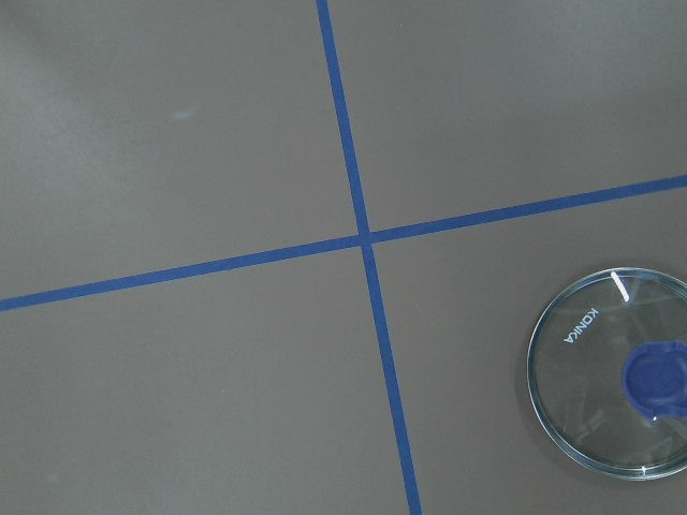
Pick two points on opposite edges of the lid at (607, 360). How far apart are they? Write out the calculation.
Real size ≈ 17.1 cm
Edge pixels: (607, 270), (607, 474)
Apparent size = 474 - 270 = 204 px
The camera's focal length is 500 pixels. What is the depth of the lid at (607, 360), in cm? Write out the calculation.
Distance = focal length × real size / apparent size = 500 × 17.1 / 204 = 41.9 cm
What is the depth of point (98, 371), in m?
0.448
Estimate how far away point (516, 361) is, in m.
0.432
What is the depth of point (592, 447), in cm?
41.7
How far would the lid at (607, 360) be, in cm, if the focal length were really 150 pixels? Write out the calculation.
Distance = focal length × real size / apparent size = 150 × 17.1 / 204 = 12.6 cm
